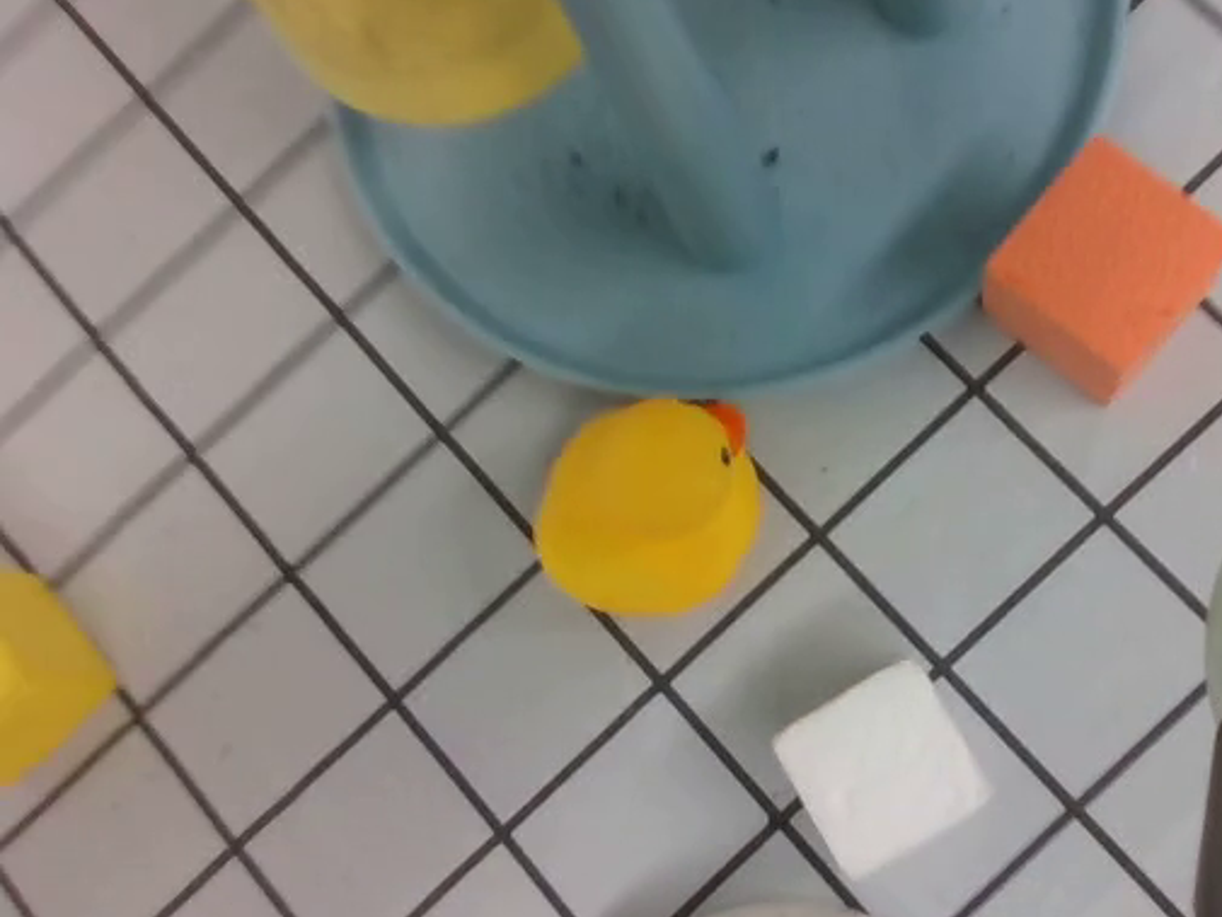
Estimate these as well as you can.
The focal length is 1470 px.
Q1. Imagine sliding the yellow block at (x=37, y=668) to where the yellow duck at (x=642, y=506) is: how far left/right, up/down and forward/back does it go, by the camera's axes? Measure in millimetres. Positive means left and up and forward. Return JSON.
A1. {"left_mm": -132, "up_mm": 36, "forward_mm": -19}

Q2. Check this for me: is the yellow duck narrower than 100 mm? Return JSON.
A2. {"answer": true}

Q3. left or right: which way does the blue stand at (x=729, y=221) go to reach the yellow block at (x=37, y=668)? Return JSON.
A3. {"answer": "left"}

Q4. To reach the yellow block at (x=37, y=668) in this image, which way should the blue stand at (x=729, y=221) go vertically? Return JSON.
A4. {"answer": "down"}

